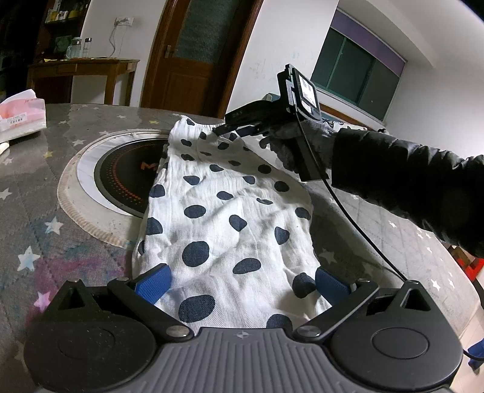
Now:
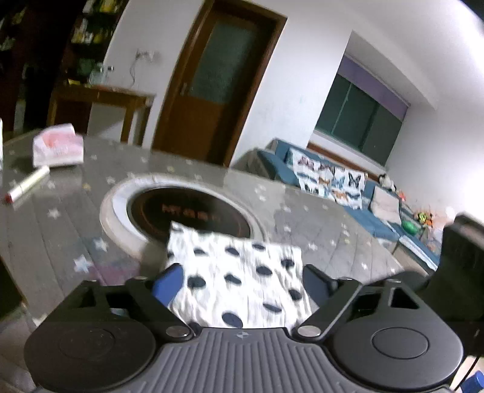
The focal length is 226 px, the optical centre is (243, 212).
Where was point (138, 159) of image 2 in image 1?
[115, 117]
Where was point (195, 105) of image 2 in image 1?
[181, 66]
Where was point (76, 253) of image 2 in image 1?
[22, 244]
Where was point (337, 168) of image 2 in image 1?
[335, 122]
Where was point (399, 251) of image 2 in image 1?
hidden
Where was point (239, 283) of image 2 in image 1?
[260, 265]
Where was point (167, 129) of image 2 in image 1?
[154, 93]
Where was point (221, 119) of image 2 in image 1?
[210, 78]
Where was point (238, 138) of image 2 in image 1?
[229, 96]
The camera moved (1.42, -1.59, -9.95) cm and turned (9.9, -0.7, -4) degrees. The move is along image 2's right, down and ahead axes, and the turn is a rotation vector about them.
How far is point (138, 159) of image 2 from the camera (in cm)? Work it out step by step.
In image 1: (115, 117)
Lens distortion: too large to triangulate
Depth ≈ 53.9 cm
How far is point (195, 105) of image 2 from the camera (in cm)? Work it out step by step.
In image 1: (181, 66)
Lens distortion: too large to triangulate
Depth ≈ 224.7 cm
